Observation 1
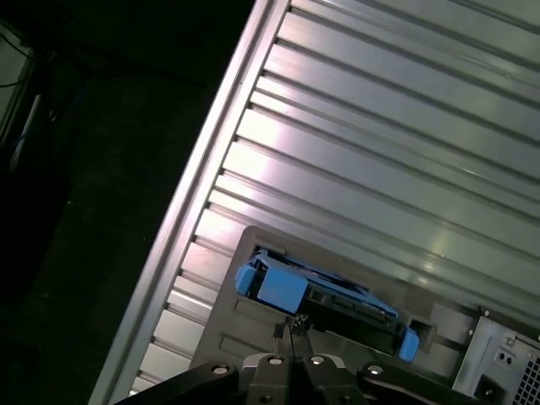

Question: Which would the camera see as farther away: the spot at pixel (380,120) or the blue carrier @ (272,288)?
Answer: spot at pixel (380,120)

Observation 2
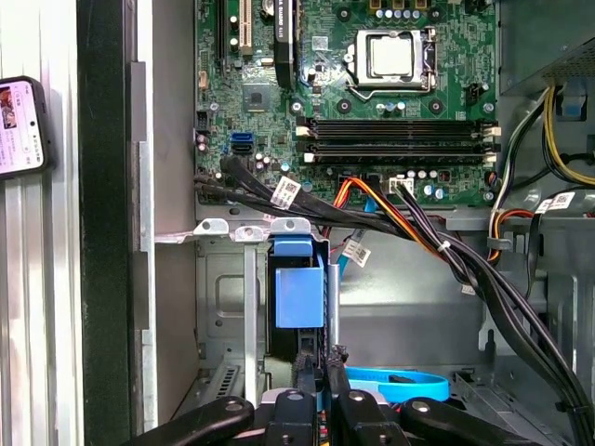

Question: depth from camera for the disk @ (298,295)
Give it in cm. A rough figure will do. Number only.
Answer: 16

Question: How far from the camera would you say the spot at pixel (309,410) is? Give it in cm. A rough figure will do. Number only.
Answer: 10

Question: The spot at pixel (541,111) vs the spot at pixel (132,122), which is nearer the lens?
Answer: spot at pixel (132,122)

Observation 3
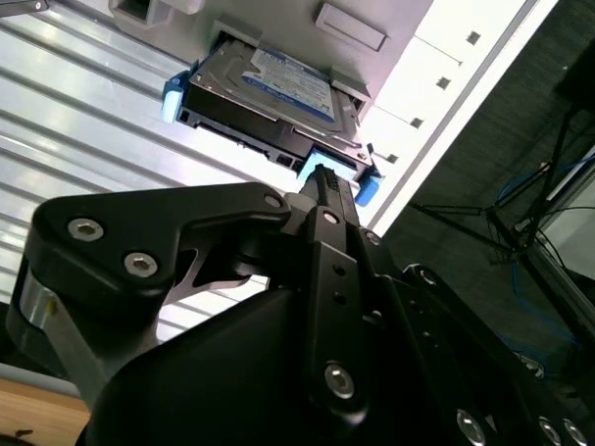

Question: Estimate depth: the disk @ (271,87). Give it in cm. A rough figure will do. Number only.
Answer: 22

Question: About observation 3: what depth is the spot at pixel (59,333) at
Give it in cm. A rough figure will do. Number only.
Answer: 7

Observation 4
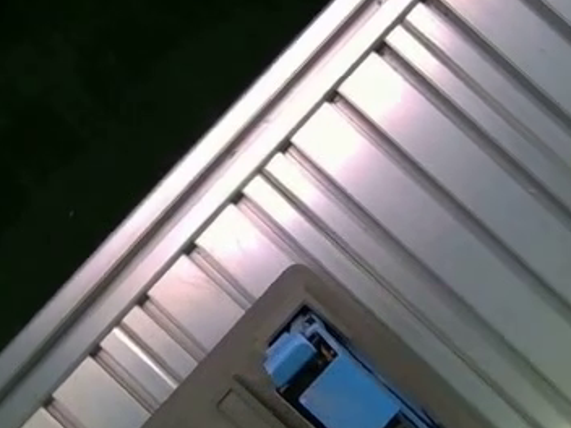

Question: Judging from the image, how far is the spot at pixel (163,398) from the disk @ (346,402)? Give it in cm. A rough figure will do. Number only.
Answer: 19

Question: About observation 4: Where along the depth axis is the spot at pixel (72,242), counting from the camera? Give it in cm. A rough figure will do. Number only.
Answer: 120

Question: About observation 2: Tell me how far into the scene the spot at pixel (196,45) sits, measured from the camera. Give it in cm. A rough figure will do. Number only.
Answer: 29

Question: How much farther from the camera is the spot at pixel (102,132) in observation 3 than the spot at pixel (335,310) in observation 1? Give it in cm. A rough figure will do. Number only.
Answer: 15

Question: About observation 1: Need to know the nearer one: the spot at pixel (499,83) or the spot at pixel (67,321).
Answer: spot at pixel (499,83)

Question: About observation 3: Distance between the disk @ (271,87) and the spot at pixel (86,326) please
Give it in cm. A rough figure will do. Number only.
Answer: 18

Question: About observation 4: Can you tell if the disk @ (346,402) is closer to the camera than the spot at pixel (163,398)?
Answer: yes

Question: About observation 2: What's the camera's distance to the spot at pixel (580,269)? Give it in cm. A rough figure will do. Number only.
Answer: 21

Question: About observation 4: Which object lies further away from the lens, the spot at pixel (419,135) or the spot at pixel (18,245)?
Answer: spot at pixel (18,245)

